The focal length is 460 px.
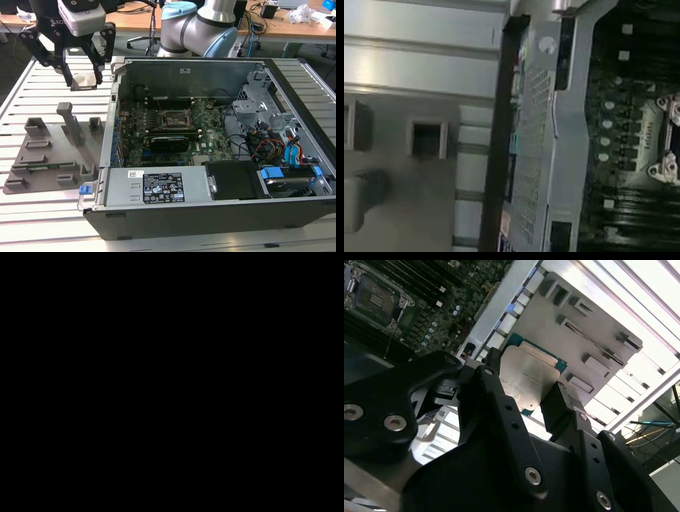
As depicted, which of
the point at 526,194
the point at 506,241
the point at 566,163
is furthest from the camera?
the point at 506,241

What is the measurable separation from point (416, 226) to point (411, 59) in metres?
0.138

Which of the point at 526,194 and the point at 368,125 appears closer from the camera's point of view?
the point at 526,194

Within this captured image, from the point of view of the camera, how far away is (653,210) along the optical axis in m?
0.384

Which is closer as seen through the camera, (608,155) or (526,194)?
(526,194)

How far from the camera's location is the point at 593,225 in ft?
1.233

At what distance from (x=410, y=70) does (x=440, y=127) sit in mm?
68

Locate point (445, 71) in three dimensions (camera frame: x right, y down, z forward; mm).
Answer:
(-56, -45, 383)

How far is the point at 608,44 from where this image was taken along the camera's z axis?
0.387 metres

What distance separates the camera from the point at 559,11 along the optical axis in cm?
23.7

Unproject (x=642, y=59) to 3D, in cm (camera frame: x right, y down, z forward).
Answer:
(10.3, -5.2, 38.8)

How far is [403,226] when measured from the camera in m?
0.367

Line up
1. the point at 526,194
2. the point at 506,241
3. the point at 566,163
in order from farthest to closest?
1. the point at 506,241
2. the point at 526,194
3. the point at 566,163

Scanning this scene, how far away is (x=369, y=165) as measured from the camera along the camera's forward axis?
1.198 ft

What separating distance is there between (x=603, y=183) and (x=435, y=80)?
161mm

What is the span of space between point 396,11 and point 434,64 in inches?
2.09

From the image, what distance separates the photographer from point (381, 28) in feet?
1.239

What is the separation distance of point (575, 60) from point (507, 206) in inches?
5.67

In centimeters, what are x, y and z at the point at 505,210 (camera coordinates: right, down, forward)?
(-0.6, 6.5, 35.5)

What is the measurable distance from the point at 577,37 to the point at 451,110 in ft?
0.532

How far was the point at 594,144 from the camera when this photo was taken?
0.380 meters

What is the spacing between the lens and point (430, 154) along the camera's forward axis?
36.9cm

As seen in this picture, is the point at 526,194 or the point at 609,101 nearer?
the point at 526,194
